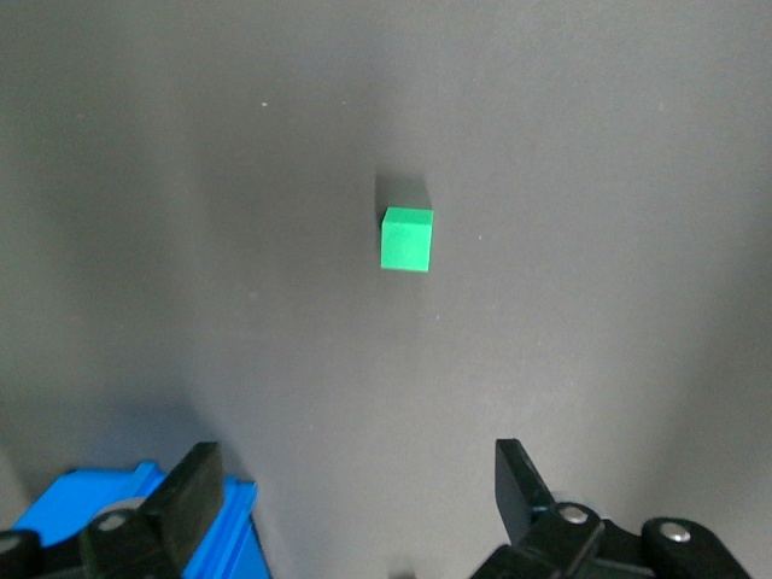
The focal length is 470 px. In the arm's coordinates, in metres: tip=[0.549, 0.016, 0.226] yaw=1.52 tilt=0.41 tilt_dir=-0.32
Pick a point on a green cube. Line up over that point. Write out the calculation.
Green cube: at (407, 240)
Going straight down, the gripper lands at: (406, 250)
Error right in the picture ~ 0.001 m
Error up in the picture ~ 0.007 m
Picture right, in the arm's axes = (cos(yaw), sin(yaw)) = (cos(1.52), sin(1.52)) = (0.051, 0.999)
Picture up, in the arm's axes = (-sin(yaw), cos(yaw)) = (-0.999, 0.051)
Move = error right * picture right + error up * picture up = 0.001 * (0.051, 0.999) + 0.007 * (-0.999, 0.051) = (-0.007, 0.001) m
Target = tip + move = (0.549, 0.016) + (-0.007, 0.001) = (0.542, 0.017) m
Length of the move = sqrt((-0.007)**2 + 0.001**2) = 0.007 m
Already lined up (within 0.02 m)? 0.007 < 0.02, so yes
